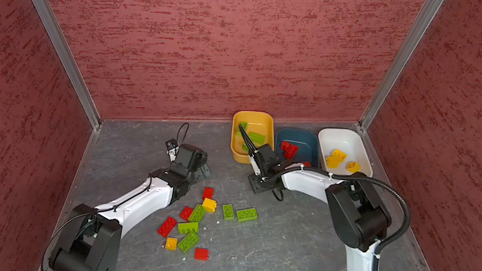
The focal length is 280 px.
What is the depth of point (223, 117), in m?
1.267
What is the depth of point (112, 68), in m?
1.064
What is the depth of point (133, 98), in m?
1.177
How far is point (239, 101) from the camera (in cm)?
118.7
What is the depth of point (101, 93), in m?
1.161
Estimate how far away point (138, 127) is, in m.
1.219
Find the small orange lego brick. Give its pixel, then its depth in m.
(171, 244), 0.883 m
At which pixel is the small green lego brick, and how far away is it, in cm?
(228, 211), 94.7 cm
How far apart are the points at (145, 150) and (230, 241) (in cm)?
50.4
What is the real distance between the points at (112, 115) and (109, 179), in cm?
34.4
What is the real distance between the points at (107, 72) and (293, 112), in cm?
78.3
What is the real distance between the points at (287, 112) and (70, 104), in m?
0.882
